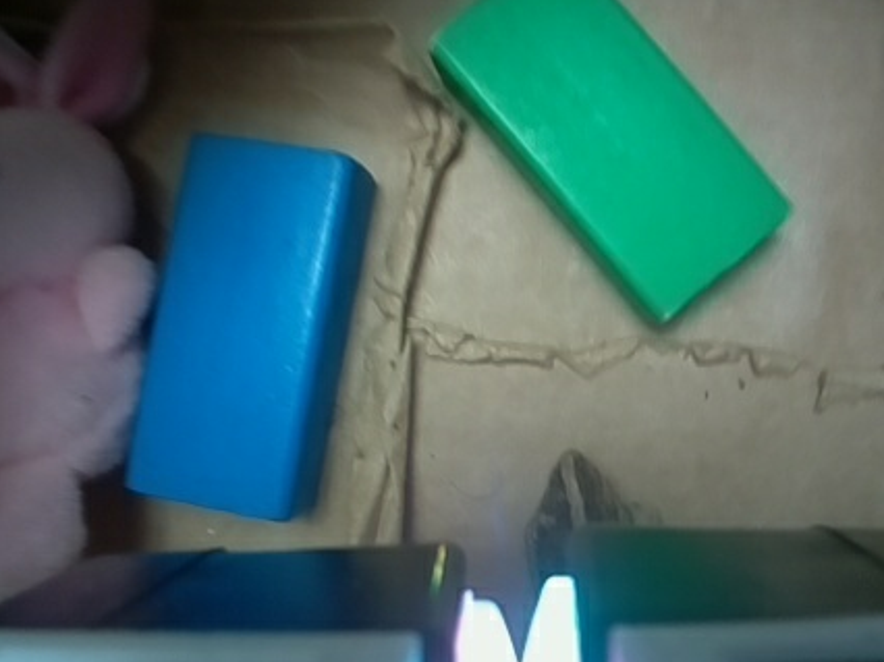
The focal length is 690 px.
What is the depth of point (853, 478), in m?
0.123
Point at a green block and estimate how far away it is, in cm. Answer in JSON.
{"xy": [663, 194], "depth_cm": 11.2}
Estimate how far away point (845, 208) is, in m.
0.123
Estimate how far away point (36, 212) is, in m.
0.106
